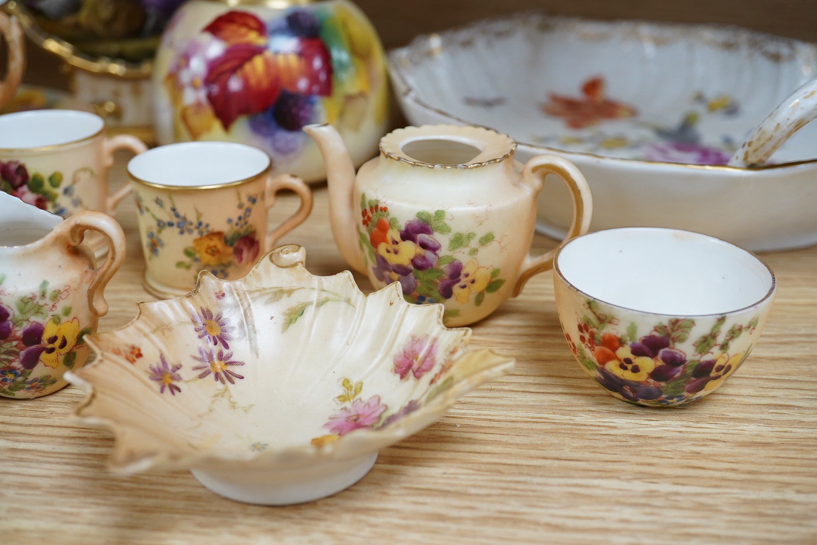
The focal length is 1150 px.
what is distance of the handled mug near x=206, y=212 to the camera
Round it. Reply in plain English. -> Estimated at 37 cm.
Determine whether the handled mug near x=206, y=212 is narrower than 9 cm. True or false? -> true
